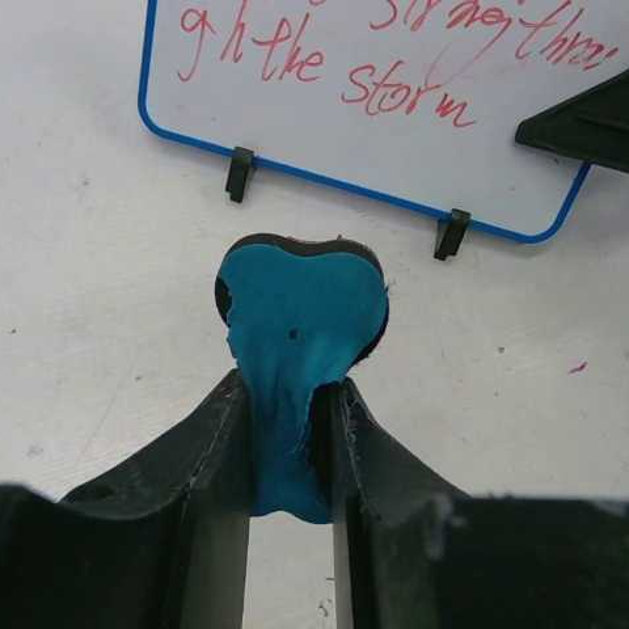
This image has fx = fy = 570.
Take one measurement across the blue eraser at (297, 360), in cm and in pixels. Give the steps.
Physical size ≈ 6.4 cm
Opposite edges: (287, 512), (306, 242)
Apparent size = √((306 − 287)² + (512 − 242)²) = 271 px
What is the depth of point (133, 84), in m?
0.420
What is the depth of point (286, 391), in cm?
12.5
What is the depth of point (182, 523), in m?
0.071
